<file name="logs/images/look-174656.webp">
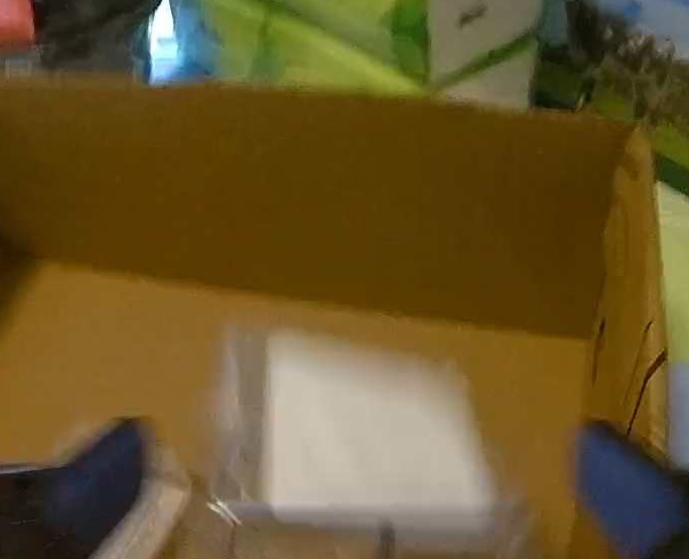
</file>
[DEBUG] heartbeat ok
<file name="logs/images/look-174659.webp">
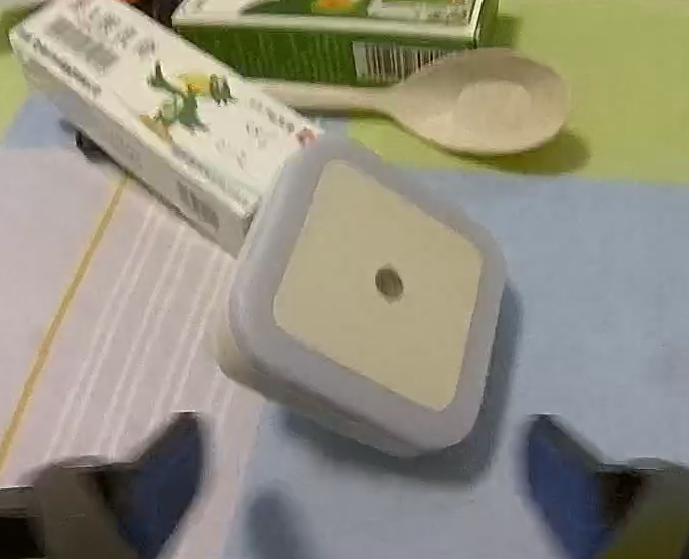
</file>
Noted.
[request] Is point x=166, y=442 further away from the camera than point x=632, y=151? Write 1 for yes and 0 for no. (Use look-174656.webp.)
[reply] 1
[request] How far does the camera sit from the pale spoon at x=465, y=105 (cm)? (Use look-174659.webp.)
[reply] 24.5
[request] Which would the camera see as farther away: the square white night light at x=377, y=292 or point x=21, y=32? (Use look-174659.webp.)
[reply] point x=21, y=32
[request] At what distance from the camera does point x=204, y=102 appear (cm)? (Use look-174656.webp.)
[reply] 30.0
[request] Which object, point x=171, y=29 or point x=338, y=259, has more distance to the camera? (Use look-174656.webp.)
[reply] point x=171, y=29
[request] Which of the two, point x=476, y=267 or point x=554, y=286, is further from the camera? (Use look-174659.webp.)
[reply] point x=554, y=286
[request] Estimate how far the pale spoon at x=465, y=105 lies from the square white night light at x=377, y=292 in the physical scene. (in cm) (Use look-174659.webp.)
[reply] 11.6
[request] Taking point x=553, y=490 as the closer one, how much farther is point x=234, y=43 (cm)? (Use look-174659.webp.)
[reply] 15.1
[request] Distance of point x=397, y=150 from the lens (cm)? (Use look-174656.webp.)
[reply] 29.4
